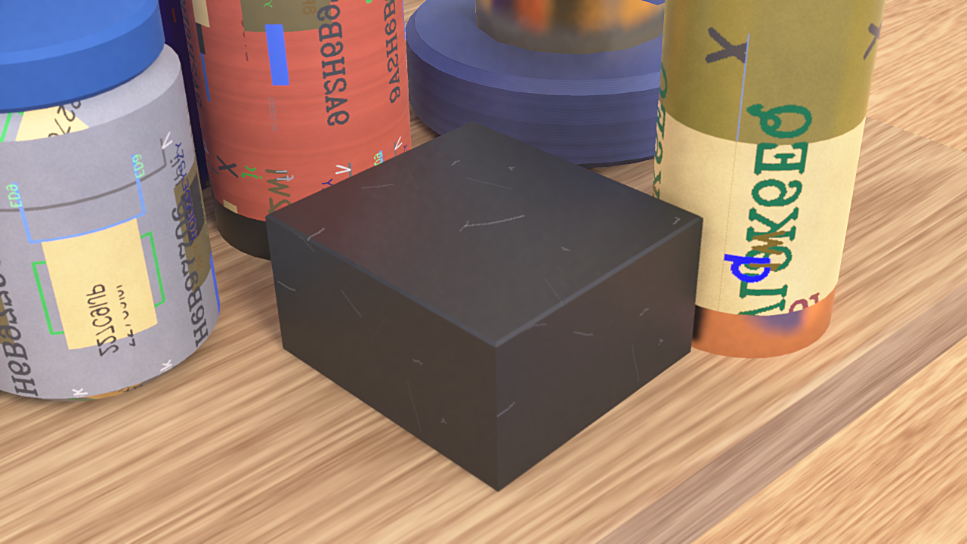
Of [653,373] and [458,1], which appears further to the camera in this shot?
[458,1]

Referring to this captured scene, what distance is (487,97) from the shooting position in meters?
0.430

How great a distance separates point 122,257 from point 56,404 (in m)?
0.053

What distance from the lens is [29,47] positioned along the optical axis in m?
0.276

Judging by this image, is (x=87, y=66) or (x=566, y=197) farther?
(x=566, y=197)

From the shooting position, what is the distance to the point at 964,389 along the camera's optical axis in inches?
55.44

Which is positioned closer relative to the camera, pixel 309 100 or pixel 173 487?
pixel 173 487

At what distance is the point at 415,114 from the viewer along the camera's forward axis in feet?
1.548

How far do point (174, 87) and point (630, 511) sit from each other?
0.518 feet

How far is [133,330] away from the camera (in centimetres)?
31.8

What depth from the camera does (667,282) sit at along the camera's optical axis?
0.317 metres

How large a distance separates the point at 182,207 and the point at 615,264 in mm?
117

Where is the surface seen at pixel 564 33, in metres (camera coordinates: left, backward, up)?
(-0.030, -0.438, 0.087)

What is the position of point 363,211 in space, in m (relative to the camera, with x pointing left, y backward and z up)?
(0.032, -0.323, 0.016)

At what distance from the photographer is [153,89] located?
30.0 centimetres

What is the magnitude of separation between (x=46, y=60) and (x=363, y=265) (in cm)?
8.9

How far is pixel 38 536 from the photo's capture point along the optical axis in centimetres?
28.7
